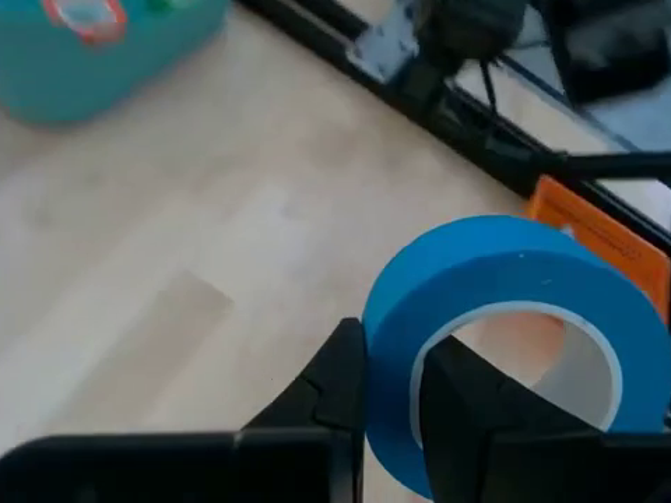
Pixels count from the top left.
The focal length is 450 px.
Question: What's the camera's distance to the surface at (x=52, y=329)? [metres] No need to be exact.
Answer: The surface at (x=52, y=329) sits about 0.31 metres away.

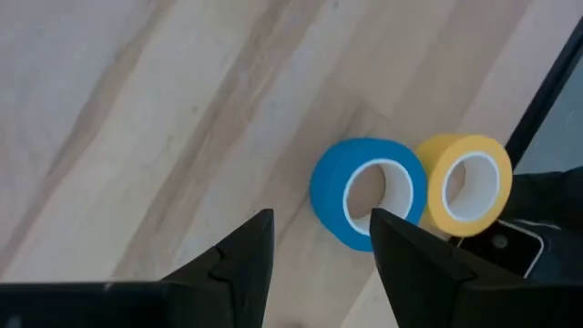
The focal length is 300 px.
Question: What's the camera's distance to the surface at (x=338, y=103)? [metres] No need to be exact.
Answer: The surface at (x=338, y=103) sits about 0.17 metres away.

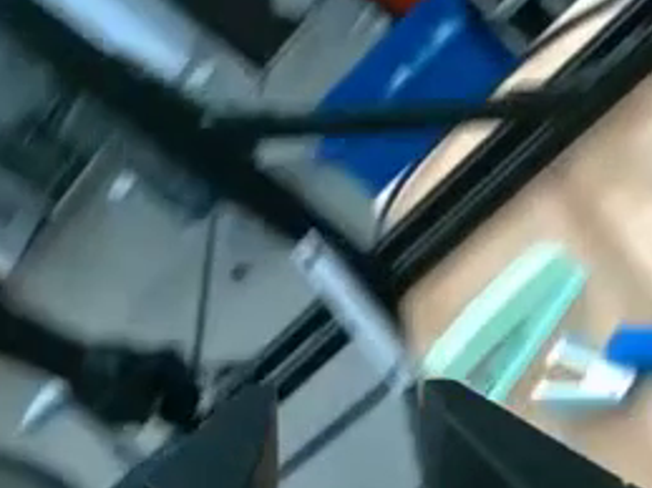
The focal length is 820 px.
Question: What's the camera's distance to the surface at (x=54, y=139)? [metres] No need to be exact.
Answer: The surface at (x=54, y=139) sits about 5.47 metres away.

